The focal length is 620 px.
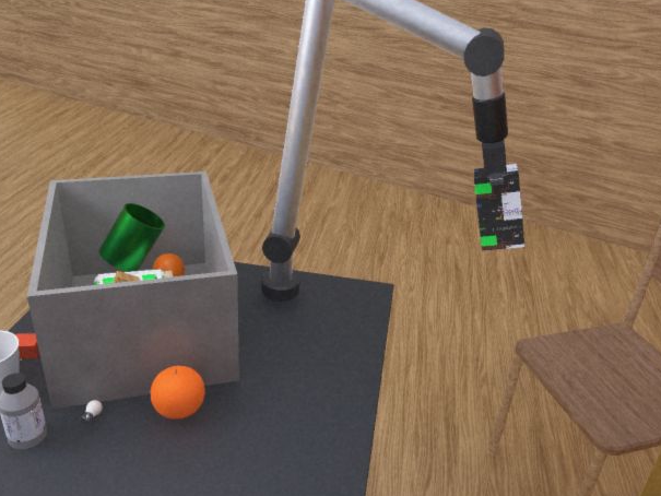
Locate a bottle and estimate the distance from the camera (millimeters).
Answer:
[21,412], 896 millimeters

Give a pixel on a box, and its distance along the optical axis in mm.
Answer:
[499, 212], 1094 mm

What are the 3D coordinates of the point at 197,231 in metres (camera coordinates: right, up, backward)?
(-0.289, 0.037, -1.349)

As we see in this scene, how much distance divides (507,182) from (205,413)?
63.8 centimetres

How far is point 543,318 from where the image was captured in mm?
2752

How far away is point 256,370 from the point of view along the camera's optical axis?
110.6cm

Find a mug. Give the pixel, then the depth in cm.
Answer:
[131, 237], 108.5 cm

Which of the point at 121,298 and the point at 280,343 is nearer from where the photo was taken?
the point at 121,298

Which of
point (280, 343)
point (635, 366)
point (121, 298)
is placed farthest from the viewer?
point (635, 366)

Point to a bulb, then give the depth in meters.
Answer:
(91,411), 0.977 meters

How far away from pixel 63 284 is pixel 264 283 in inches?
15.10

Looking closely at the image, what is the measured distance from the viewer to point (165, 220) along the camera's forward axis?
1.31 m

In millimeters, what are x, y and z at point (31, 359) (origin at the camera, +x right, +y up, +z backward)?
(-525, -197, -1096)

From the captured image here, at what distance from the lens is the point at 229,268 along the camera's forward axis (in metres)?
0.98

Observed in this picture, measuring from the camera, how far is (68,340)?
3.098ft

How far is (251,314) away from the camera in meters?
1.25

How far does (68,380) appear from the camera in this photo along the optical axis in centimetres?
98.1

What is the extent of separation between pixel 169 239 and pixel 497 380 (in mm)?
1527

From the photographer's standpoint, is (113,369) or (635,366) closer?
(113,369)

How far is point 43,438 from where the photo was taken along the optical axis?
0.95 m

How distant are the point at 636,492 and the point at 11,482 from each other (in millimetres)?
1844
